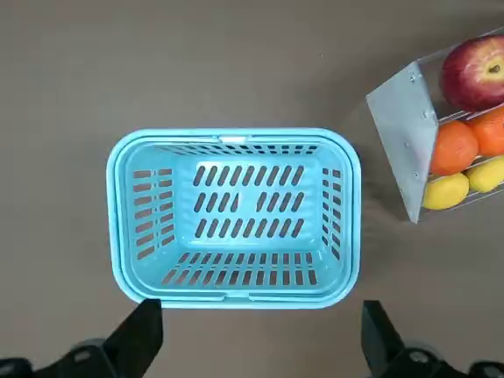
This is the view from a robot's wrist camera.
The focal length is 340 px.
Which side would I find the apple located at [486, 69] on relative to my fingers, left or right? Right
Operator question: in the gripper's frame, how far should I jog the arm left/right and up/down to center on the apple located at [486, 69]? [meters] Right by 0.209 m, up by 0.152 m
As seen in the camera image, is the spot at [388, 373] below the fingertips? Yes
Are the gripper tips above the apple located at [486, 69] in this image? No
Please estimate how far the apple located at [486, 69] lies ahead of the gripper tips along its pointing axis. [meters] Approximately 0.207 m
